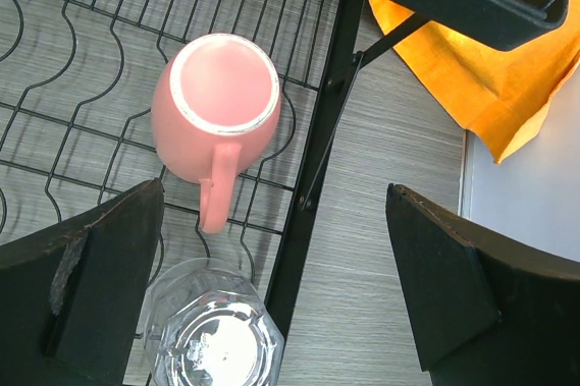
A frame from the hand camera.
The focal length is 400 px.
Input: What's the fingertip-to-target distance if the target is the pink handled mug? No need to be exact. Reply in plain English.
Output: Something like 3 inches.
